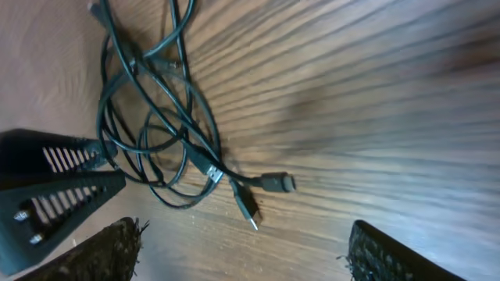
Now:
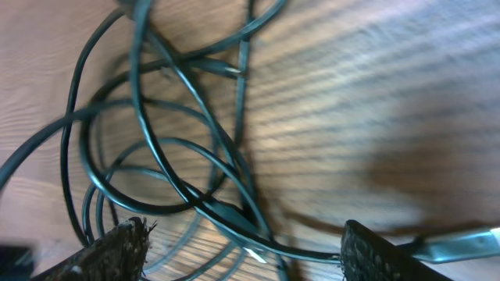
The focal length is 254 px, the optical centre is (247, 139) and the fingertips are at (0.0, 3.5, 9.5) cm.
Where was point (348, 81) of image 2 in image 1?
[242, 55]
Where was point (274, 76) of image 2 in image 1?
[202, 57]
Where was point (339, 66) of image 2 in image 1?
[235, 45]
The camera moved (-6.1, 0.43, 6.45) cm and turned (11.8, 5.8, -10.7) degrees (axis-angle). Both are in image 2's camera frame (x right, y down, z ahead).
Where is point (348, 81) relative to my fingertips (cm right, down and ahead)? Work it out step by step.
In image 1: (242, 55)
Lens distortion: small
With the camera's turn undone = (242, 55) rotated by (-11.8, -5.8, 10.7) degrees = (227, 108)
Shift in x = 227 − 348 = -121 px
Pixels from centre = 227 − 247 = -20 px
Depth = (focal length × move right − pixels from centre × move ahead) ÷ shift = (254 × (-6.1) − (-20) × 6.45) ÷ (-121) = (-1549.4 − (-129)) ÷ (-121) = -1420.4 ÷ (-121) = 11.7 cm
Right of the camera = (x − centre x) × depth ÷ focal length = (348 − 247) × 11.7 ÷ 254 = 4.7 cm
Down from the camera = (y − centre y) × depth ÷ focal length = (81 − 139) × 11.7 ÷ 254 = -2.7 cm
From the fingertips = (right, down, depth) − fingertips = (4.7, -2.7, 11.7) − (0.0, 3.5, 9.5) = (4.7, -6.2, 2.2) cm
Between the fingers? no
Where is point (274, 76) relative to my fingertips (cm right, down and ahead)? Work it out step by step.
In image 1: (202, 57)
Lens distortion: small
With the camera's turn undone = (202, 57) rotated by (-11.8, -5.8, 10.7) degrees = (189, 102)
Shift in x = 189 − 274 = -85 px
Pixels from centre = 189 − 247 = -58 px
Depth = (focal length × move right − pixels from centre × move ahead) ÷ shift = (254 × (-6.1) − (-58) × 6.45) ÷ (-85) = (-1549.4 − (-374.1)) ÷ (-85) = -1175.3 ÷ (-85) = 13.8 cm
Right of the camera = (x − centre x) × depth ÷ focal length = (274 − 247) × 13.8 ÷ 254 = 1.5 cm
Down from the camera = (y − centre y) × depth ÷ focal length = (76 − 139) × 13.8 ÷ 254 = -3.4 cm
From the fingertips = (right, down, depth) − fingertips = (1.5, -3.4, 13.8) − (0.0, 3.5, 9.5) = (1.5, -6.9, 4.3) cm
Between the fingers? no
